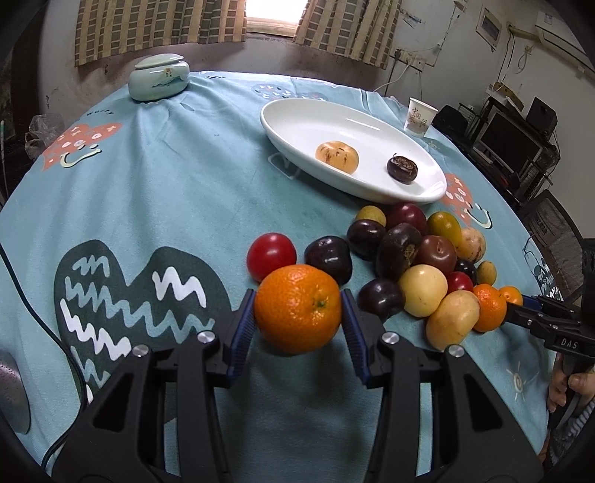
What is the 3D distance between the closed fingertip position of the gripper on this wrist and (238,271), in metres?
0.042

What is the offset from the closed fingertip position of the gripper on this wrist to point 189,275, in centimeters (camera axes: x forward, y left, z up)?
(0.1, 6.7, 1.0)

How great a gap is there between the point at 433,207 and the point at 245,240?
23.1 cm

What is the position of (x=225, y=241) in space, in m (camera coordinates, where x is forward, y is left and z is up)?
(0.157, 0.051, -0.004)

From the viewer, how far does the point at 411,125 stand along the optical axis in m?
0.431

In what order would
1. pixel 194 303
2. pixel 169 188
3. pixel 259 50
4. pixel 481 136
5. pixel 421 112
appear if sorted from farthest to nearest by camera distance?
pixel 481 136
pixel 259 50
pixel 421 112
pixel 169 188
pixel 194 303

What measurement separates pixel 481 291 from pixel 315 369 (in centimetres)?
15.5

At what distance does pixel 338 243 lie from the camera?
148 millimetres

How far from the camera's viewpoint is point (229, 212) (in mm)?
175

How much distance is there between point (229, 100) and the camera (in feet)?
1.101

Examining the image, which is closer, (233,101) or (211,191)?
(211,191)

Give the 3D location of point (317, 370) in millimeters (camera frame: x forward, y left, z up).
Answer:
(112, -11, -76)

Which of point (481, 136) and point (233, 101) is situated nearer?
point (233, 101)

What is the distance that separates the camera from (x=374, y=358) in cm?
6.8

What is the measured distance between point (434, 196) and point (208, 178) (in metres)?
0.224

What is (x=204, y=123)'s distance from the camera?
10.64 inches

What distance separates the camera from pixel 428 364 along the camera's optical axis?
62 mm

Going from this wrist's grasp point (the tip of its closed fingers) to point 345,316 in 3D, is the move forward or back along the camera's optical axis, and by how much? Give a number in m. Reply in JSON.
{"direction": "back", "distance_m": 0.030}

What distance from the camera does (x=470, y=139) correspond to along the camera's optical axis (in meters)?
1.133

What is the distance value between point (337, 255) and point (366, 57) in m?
1.062

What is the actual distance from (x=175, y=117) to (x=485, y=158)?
132.3 centimetres

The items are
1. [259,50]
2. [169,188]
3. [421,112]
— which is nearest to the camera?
[169,188]

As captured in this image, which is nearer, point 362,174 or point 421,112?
point 362,174

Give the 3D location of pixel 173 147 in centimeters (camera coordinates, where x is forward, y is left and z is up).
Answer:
(21.9, 14.0, 10.0)

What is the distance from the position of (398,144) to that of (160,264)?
0.369 metres

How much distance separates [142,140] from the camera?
215 mm

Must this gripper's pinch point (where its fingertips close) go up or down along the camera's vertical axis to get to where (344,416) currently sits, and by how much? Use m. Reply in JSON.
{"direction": "down", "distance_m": 0.064}
